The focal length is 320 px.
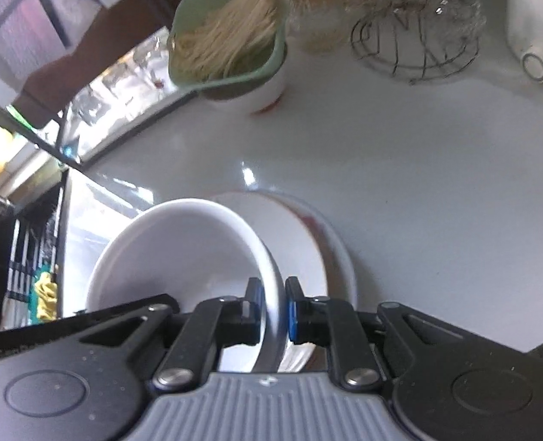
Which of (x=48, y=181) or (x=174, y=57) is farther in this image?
(x=48, y=181)

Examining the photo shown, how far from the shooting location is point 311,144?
0.332 m

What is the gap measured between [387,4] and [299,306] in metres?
0.399

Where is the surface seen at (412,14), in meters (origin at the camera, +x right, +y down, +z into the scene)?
(0.198, -0.286, 0.345)

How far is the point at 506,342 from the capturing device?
0.194 m

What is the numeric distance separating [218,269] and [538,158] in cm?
31.2

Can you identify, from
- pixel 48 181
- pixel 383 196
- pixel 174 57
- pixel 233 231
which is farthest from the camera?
pixel 48 181

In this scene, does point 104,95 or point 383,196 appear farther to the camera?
point 104,95

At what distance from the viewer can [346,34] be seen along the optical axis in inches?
14.30

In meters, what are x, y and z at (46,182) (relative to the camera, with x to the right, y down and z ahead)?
(-0.479, -0.076, 0.553)

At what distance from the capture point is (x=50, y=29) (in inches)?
10.64

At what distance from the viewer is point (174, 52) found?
0.314 m

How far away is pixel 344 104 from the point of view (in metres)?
0.335

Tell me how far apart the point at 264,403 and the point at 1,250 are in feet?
2.794

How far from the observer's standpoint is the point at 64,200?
0.492 meters

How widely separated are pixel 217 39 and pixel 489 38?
34.4 cm

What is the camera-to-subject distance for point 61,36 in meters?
0.291

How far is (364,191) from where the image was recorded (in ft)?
0.954

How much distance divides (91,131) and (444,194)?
0.550 meters

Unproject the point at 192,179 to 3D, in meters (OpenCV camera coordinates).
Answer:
(-0.096, -0.050, 0.378)

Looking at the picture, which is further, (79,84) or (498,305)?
(79,84)

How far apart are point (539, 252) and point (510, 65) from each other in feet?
0.760

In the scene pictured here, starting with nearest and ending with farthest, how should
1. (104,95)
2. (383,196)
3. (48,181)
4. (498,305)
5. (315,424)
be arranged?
1. (315,424)
2. (498,305)
3. (383,196)
4. (104,95)
5. (48,181)
